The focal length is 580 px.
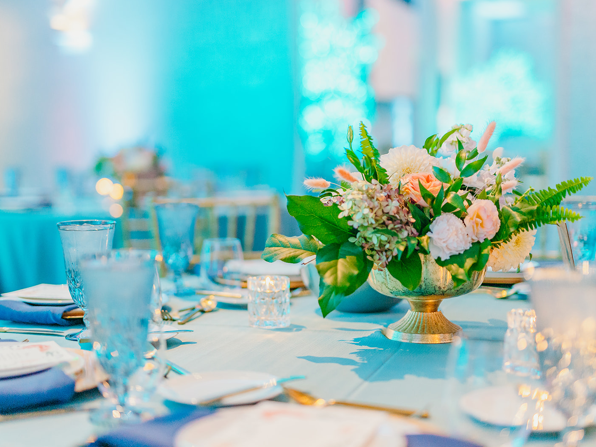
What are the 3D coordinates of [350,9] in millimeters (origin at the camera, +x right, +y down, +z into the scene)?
(486, -1987, 5423)

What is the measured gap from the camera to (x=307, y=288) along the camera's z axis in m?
1.32

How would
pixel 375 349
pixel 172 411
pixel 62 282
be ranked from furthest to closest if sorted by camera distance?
pixel 62 282, pixel 375 349, pixel 172 411

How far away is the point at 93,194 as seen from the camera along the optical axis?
421 cm

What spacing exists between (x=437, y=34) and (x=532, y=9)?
9.34 feet

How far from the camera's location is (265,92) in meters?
5.89

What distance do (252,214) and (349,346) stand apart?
1814mm

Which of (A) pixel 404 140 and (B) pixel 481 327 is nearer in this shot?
(B) pixel 481 327

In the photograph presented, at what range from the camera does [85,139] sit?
6539mm

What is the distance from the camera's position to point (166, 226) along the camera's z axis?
4.43 feet

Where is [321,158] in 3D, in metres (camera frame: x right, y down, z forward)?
(0.21, -0.59, 5.32)

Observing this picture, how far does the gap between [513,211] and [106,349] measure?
60 centimetres

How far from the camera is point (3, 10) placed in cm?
529

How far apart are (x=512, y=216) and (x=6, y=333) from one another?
0.84m

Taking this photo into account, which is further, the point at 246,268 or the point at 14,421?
the point at 246,268

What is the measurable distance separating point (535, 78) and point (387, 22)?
219cm

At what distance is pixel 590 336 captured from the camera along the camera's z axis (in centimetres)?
51

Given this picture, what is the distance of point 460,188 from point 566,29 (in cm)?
339

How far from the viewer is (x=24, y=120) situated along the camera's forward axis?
216 inches

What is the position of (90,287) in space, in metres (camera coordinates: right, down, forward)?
(-0.21, 0.07, 0.60)

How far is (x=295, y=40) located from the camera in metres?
5.31

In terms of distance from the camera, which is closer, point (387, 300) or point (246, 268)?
point (387, 300)

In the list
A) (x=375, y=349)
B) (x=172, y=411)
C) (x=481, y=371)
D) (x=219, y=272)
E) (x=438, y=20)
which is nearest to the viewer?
(x=481, y=371)
